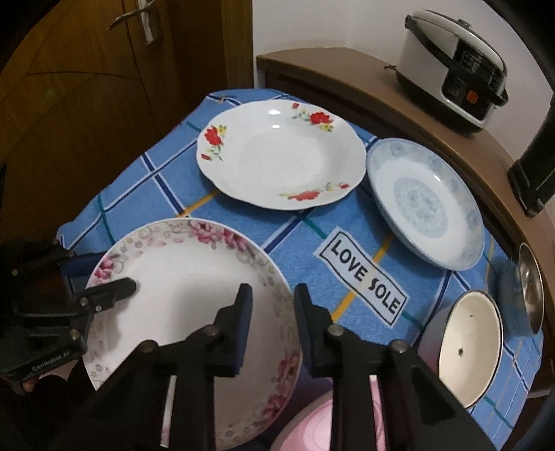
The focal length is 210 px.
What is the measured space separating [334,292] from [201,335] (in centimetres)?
11.9

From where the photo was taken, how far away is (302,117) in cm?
23.5

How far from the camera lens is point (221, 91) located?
0.913 feet

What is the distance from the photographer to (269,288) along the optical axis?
0.141m

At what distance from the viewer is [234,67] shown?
1.014 feet

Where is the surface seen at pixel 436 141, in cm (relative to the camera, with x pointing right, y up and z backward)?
(24.9, 13.9, -21.4)

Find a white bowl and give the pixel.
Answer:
(468,347)

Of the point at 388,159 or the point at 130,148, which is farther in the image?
the point at 130,148

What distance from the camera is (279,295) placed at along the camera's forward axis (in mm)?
135

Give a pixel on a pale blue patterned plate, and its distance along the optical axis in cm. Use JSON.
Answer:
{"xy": [426, 205], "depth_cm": 19.1}

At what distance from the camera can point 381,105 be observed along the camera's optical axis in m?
0.238

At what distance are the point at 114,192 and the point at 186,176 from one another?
9.1 centimetres

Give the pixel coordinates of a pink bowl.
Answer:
(313,430)

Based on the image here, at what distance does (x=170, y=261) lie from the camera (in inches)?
6.42

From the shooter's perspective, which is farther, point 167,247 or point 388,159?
point 388,159

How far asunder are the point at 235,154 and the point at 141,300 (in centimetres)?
17.1

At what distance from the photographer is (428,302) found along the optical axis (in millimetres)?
158

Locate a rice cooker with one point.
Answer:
[453, 66]

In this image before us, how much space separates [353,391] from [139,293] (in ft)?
0.569

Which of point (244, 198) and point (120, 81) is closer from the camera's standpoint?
point (244, 198)

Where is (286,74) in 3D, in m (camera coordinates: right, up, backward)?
(0.033, 0.284, -0.292)

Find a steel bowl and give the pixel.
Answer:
(530,287)
